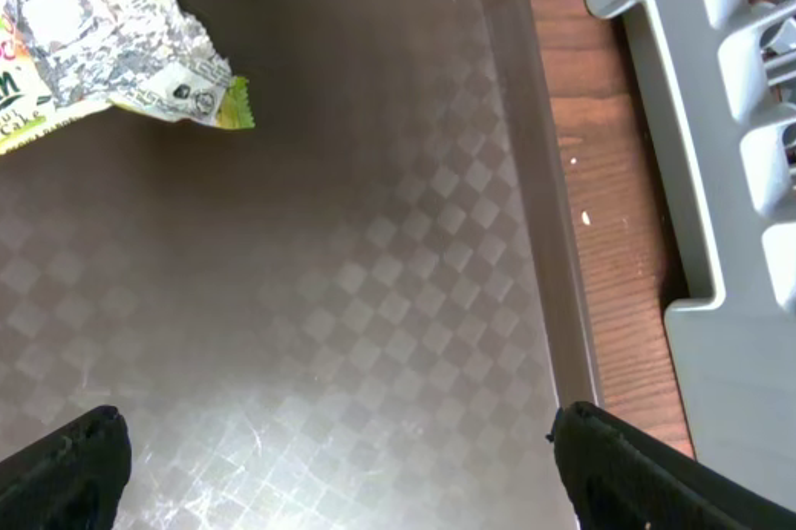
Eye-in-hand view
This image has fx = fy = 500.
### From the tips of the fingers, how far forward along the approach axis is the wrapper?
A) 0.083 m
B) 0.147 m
B

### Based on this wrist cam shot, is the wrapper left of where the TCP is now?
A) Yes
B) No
A

